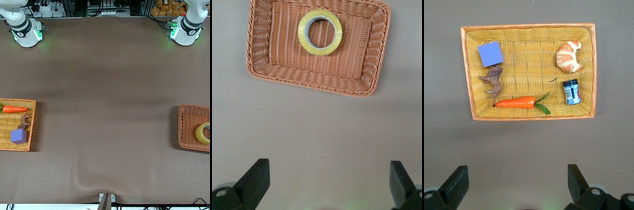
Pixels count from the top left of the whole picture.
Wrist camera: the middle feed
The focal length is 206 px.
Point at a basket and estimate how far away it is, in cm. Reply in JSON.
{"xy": [315, 78], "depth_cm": 56.5}
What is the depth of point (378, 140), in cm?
64.3
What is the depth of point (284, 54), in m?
0.573
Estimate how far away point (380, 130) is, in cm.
63.5
